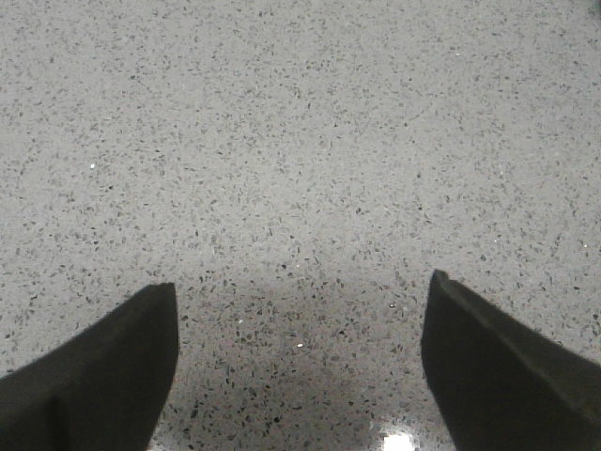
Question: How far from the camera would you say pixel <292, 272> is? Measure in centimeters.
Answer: It's roughly 23.2 centimetres from the lens.

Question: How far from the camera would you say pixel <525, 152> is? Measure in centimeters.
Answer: It's roughly 26.7 centimetres from the lens.

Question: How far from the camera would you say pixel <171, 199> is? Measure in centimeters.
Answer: It's roughly 24.2 centimetres from the lens.

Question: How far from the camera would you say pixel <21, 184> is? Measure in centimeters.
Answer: It's roughly 24.1 centimetres from the lens.

